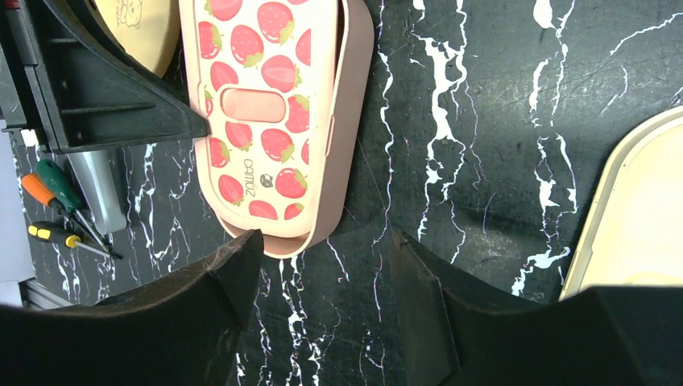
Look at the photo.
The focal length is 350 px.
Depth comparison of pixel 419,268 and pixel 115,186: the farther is pixel 115,186.
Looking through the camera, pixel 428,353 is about 87 mm away.
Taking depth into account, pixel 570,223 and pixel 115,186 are 468 mm apart.
